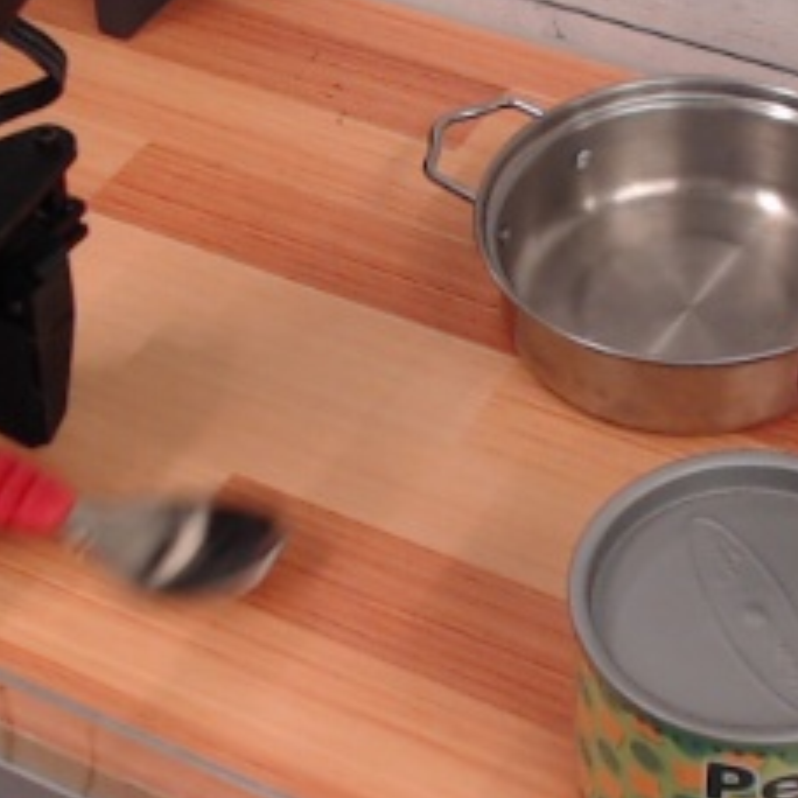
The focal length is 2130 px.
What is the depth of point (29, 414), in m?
0.478
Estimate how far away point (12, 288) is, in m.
0.451
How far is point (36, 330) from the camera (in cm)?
45.8
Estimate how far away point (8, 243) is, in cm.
45.0
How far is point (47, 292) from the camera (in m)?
0.455
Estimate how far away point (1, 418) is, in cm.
48.4
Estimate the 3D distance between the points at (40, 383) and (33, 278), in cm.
2.8
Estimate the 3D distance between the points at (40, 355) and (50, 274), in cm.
2.0
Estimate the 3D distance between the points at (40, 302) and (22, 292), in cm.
0.5
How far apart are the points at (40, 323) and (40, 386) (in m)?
0.019
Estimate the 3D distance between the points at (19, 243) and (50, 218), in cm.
1.5
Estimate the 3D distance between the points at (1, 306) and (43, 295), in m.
0.010
